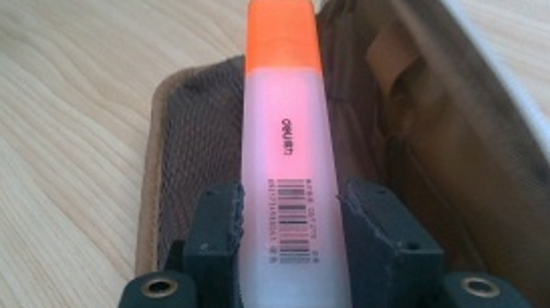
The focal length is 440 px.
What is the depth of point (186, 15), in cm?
36.1
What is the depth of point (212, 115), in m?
0.20
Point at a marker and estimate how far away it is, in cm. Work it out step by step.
Position in the image: (287, 166)
Edges: (240, 178), (335, 178)
Apparent span = 335 - 240 = 95 px
Actual span ~ 2.2 cm
Depth = focal length * actual span / apparent span = 440 * 2.2 / 95 = 10.2 cm
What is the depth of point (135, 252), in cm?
20.8
